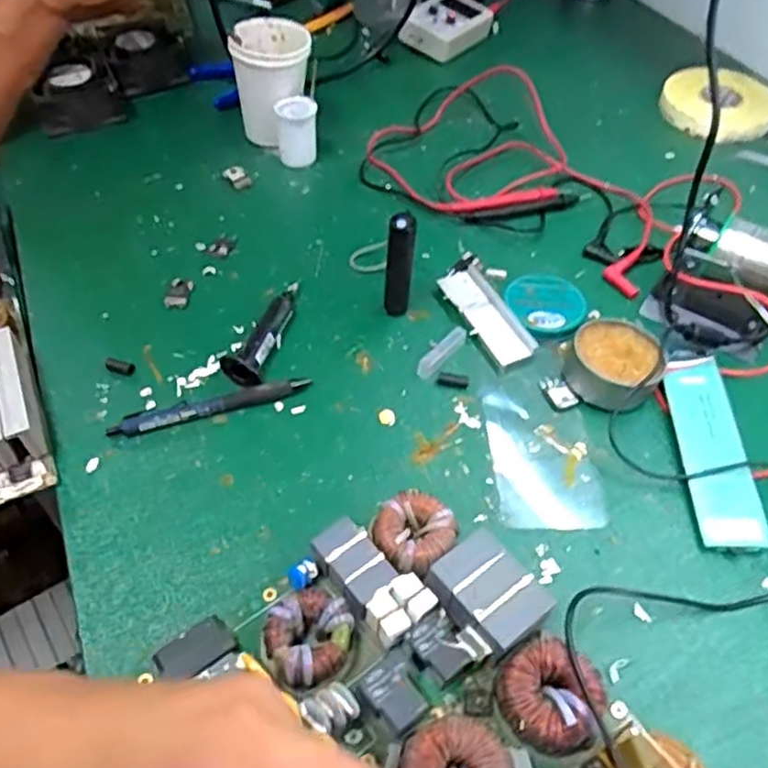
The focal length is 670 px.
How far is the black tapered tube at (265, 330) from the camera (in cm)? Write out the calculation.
Edges: (297, 285), (222, 371)
Actual size across the view ~ 8.5 cm
Size in pixels = sqrt((297 - 222)**2 + (371 - 285)**2) = 114 px
Depth = focal length * actual size / size in pixels = 670 * 8.5 / 114 = 50.0 cm
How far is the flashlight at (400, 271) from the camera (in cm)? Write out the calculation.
Edges: (404, 211), (396, 317)
Actual size across the view ~ 7.9 cm
Size in pixels = sqrt((404 - 396)**2 + (317 - 211)**2) = 106 px
Depth = focal length * actual size / size in pixels = 670 * 7.9 / 106 = 49.9 cm
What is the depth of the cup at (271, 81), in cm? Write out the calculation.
Edges: (270, 16), (270, 150)
Actual size across the view ~ 12.8 cm
Size in pixels = 150 - 16 = 134 px
Depth = focal length * actual size / size in pixels = 670 * 12.8 / 134 = 64.0 cm
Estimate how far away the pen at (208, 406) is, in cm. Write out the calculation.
Edges: (105, 432), (311, 383)
Actual size across the view ~ 14.6 cm
Size in pixels = sqrt((311 - 105)**2 + (432 - 383)**2) = 212 px
Depth = focal length * actual size / size in pixels = 670 * 14.6 / 212 = 46.1 cm
